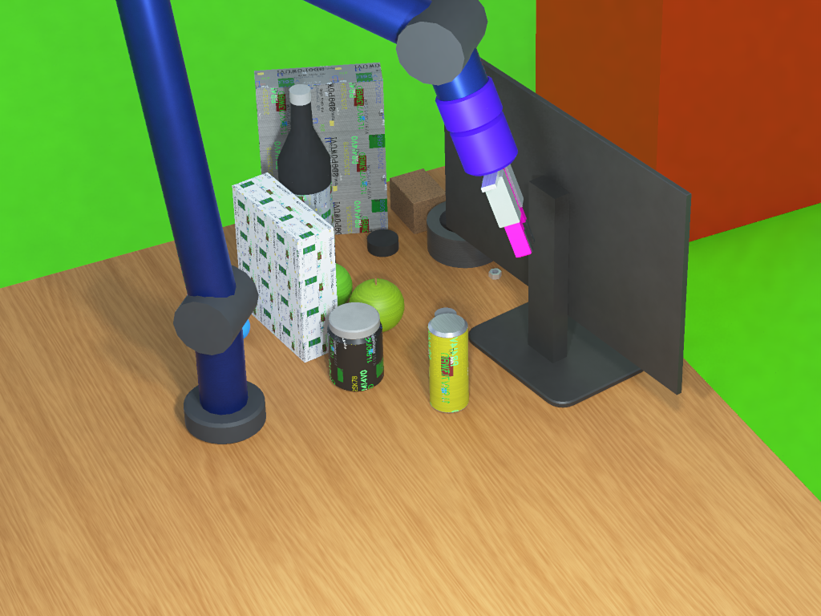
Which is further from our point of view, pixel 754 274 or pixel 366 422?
pixel 754 274

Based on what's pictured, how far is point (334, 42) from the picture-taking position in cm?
572.4

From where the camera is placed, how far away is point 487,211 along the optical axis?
346.5cm

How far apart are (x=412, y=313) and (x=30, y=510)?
648 millimetres

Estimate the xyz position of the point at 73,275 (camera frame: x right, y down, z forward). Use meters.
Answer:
(-0.494, -0.048, 3.635)

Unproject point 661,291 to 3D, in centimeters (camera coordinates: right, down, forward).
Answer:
(32.2, -2.1, 318.0)

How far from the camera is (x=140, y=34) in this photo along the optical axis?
117.52 inches

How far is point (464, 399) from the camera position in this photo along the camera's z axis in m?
3.34

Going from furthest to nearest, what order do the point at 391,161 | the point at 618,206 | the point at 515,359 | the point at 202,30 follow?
the point at 202,30, the point at 391,161, the point at 515,359, the point at 618,206

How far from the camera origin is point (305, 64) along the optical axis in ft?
18.52

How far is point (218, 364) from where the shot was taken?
10.667ft

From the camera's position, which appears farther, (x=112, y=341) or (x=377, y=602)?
(x=112, y=341)

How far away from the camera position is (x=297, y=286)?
3.38m

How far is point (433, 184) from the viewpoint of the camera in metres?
3.71

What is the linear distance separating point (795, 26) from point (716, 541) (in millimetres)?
1946

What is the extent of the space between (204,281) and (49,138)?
232.0 cm

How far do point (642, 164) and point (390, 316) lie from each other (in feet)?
1.67
